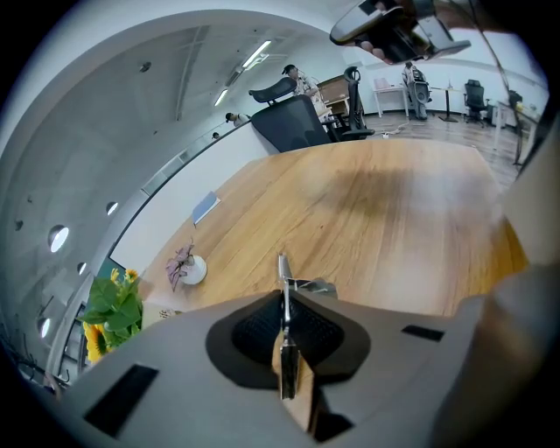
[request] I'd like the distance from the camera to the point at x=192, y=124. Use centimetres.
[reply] Maybe 378.6 cm.
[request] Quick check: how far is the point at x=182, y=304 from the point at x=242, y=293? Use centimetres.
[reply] That's roughly 17.5 cm.
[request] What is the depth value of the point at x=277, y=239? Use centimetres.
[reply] About 22.4 cm.
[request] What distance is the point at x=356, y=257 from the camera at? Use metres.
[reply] It's 0.142 m away.
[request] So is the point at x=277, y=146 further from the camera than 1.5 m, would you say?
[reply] no
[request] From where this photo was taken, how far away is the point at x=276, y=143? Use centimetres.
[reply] Maybe 79.2 cm.
